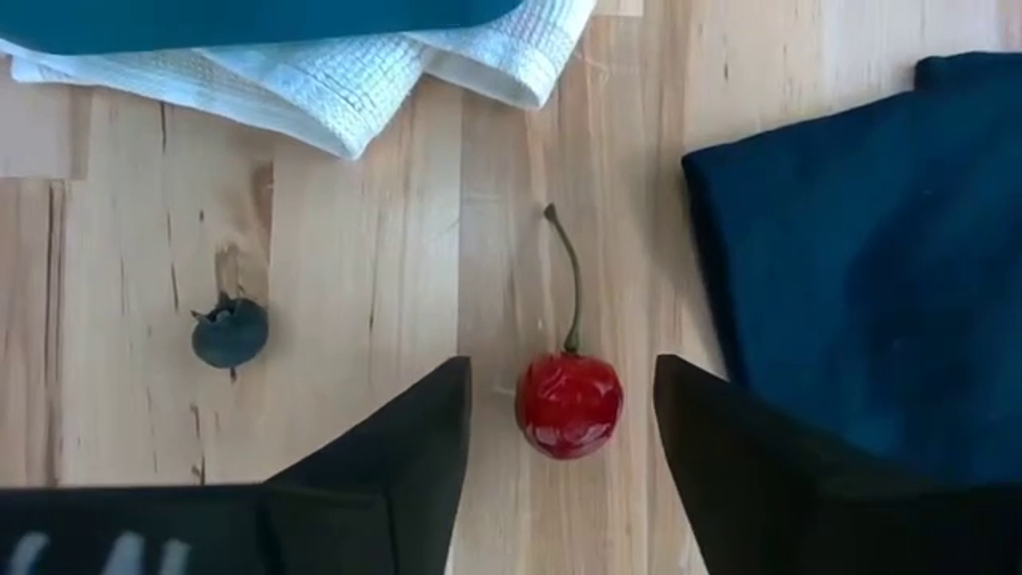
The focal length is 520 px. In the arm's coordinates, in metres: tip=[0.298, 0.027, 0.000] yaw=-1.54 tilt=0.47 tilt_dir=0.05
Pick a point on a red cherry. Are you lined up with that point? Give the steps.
Red cherry: pixel (570, 401)
Where the gripper would land: (570, 377)
Offset right in the image ≈ 0.000 m
Offset up in the image ≈ -0.004 m
Image right, in the arm's axes = (cos(yaw), sin(yaw)) = (cos(-1.54), sin(-1.54)) = (0.031, -1.000)
Image up, in the arm's axes = (-sin(yaw), cos(yaw)) = (1.000, 0.031)
Move = offset right × image right + offset up × image up = 0.000 × (0.031, -1.000) + (-0.004) × (1.000, 0.031) = (-0.004, 0.000) m
Goal = tip + move = (0.298, 0.027) + (-0.004, 0.000) = (0.294, 0.027) m
Distance to move = √((-0.004)² + 0.000²) = 0.004 m
Lined up (within 0.02 m)? 0.004 < 0.02, so yes
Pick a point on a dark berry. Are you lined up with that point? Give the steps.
Dark berry: pixel (232, 334)
Where the gripper would land: (570, 377)
Offset right in the image ≈ -0.072 m
Offset up in the image ≈ 0.008 m
Image right, in the arm's axes = (cos(yaw), sin(yaw)) = (cos(-1.54), sin(-1.54)) = (0.031, -1.000)
Image up, in the arm's axes = (-sin(yaw), cos(yaw)) = (1.000, 0.031)
Move = offset right × image right + offset up × image up = -0.072 × (0.031, -1.000) + 0.008 × (1.000, 0.031) = (0.006, 0.072) m
Goal = tip + move = (0.298, 0.027) + (0.006, 0.072) = (0.304, 0.099) m
Distance to move = √(0.006² + 0.072²) = 0.072 m
Lined up (within 0.02 m)? 0.072 ≥ 0.02, so no
